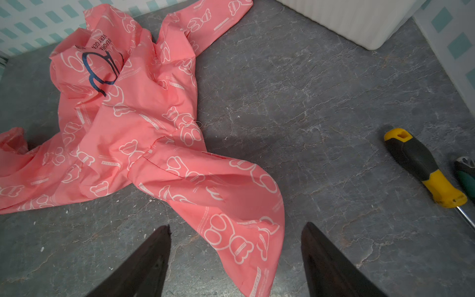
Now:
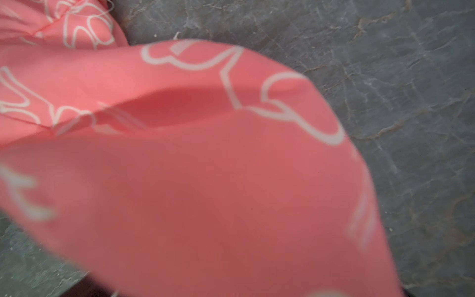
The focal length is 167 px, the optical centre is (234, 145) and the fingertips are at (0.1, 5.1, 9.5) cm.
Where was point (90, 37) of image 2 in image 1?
[191, 137]
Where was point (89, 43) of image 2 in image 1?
[190, 139]
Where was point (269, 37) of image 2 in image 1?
[267, 145]
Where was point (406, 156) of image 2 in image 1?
[323, 204]
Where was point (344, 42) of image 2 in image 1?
[298, 152]
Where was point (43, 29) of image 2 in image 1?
[172, 132]
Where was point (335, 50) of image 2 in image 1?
[294, 154]
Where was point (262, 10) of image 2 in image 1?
[265, 133]
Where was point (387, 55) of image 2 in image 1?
[315, 159]
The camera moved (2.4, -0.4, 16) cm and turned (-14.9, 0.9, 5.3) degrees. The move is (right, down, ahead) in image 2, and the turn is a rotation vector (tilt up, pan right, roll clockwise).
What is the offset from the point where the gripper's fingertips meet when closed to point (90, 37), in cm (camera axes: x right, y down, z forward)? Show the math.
Same point in image 1: (191, 137)
Lens distortion: small
Without the rotation = (191, 137) rotated by (14.9, -0.9, -5.3) degrees = (184, 96)
Parallax in x = 184 - 90 = 94 px
Pixels from centre = 184 - 234 = -50 px
Depth = (focal length * move right - pixels from centre * move ahead) / parallax = (167 * 2.4 - (-50) * 16) / 94 = (400.8 - (-800)) / 94 = 1200.8 / 94 = 12.8 cm
Right of the camera: about -11.1 cm
Down from the camera: about -7.8 cm
Offset = (right, down, depth) - fingertips = (-11.1, -7.8, 12.8) - (0.1, 5.1, 9.5) = (-11.2, -12.9, 3.3) cm
If I closed now, would that point be between the fingertips? no
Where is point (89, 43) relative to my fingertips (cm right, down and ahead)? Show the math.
Same point in image 1: (190, 139)
Lens distortion: small
Without the rotation = (190, 139) rotated by (14.9, -0.9, -5.3) degrees = (183, 99)
Parallax in x = 183 - 89 = 94 px
Pixels from centre = 183 - 234 = -51 px
Depth = (focal length * move right - pixels from centre * move ahead) / parallax = (167 * 2.4 - (-51) * 16) / 94 = (400.8 - (-816)) / 94 = 1216.8 / 94 = 12.9 cm
Right of the camera: about -11.2 cm
Down from the camera: about -7.4 cm
Offset = (right, down, depth) - fingertips = (-11.2, -7.4, 12.9) - (0.1, 5.1, 9.5) = (-11.3, -12.5, 3.4) cm
If I closed now, would that point be between the fingertips? no
